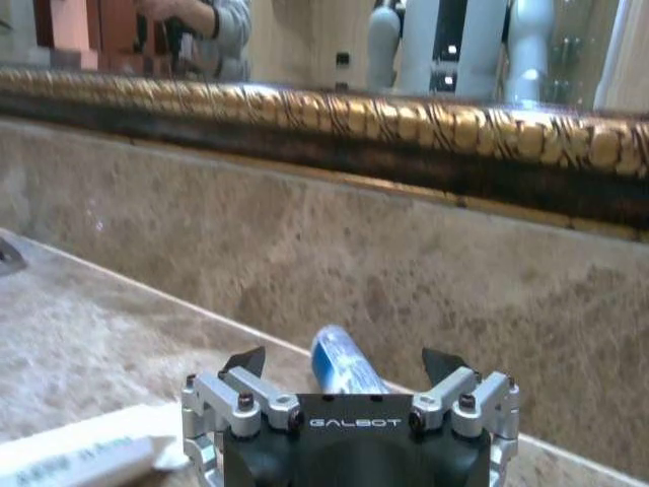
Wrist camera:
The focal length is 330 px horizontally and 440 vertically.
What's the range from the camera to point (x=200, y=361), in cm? 29.0 cm.
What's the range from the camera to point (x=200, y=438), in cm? 15.2 cm.
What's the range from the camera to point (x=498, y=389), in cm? 14.8 cm.
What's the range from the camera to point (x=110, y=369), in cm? 27.1 cm.
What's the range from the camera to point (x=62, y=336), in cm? 30.3 cm.
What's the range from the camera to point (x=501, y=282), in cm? 24.1 cm.
